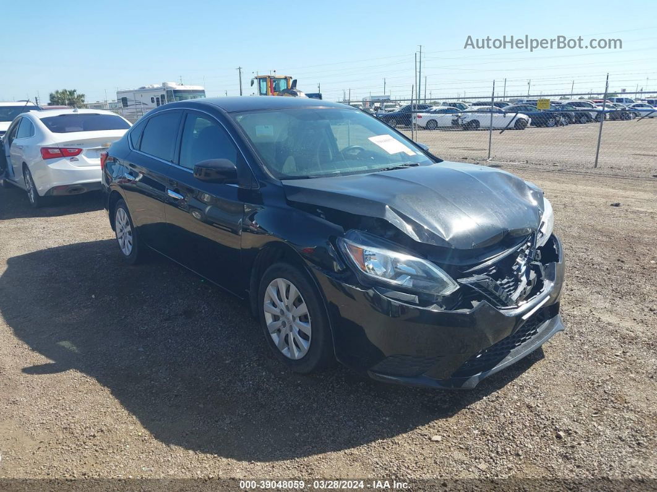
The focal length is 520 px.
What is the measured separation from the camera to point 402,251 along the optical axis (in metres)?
2.88

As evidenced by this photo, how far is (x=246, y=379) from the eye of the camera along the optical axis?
11.3 ft

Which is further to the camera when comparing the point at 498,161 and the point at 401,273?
the point at 498,161

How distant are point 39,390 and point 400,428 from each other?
234cm

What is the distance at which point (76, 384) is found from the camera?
11.2 ft

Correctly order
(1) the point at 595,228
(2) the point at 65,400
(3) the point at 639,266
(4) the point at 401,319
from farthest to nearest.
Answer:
(1) the point at 595,228, (3) the point at 639,266, (2) the point at 65,400, (4) the point at 401,319

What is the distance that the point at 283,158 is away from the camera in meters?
3.82

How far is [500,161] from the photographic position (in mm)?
13977

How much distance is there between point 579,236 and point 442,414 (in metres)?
4.31

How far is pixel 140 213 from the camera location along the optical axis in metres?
5.23

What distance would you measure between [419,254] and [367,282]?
34 cm

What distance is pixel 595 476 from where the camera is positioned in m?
2.47

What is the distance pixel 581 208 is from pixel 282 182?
603cm

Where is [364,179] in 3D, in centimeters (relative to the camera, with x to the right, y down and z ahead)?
(25, -47, 361)

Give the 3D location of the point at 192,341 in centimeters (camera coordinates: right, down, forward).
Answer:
(-105, 74, 400)

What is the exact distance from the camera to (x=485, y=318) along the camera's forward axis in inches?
109

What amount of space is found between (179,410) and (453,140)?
20.5m

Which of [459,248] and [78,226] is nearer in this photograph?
[459,248]

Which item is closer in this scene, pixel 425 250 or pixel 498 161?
pixel 425 250

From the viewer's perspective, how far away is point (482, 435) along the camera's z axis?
2.80 metres

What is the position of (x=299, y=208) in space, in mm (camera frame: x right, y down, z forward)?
(-188, -241, 3309)

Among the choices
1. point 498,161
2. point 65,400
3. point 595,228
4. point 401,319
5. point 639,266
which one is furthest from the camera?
point 498,161

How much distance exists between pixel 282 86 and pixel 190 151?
29.8m
